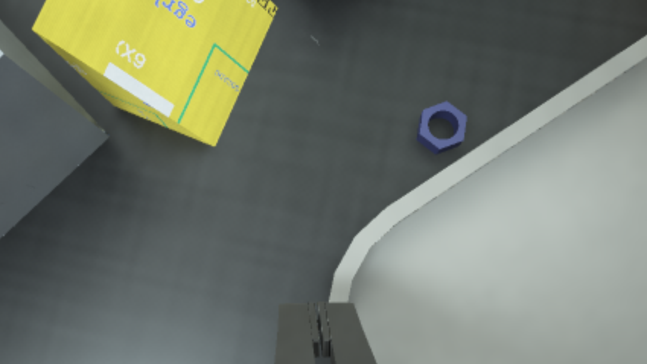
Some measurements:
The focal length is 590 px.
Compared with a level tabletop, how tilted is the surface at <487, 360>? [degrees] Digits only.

0

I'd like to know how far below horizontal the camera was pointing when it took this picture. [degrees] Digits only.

78

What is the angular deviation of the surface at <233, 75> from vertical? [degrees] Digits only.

34

